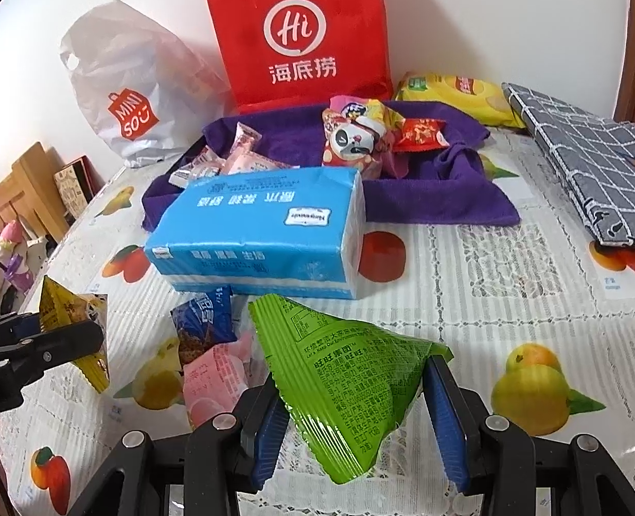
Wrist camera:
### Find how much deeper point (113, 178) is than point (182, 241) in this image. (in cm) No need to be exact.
29 centimeters behind.

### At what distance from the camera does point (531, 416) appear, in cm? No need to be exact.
Close to 13 centimeters.

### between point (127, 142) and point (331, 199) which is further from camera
My answer is point (127, 142).

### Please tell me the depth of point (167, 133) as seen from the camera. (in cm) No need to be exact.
It's roughly 44 centimeters from the lens.

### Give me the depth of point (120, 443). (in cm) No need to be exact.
Point (120, 443) sits about 6 centimeters away.

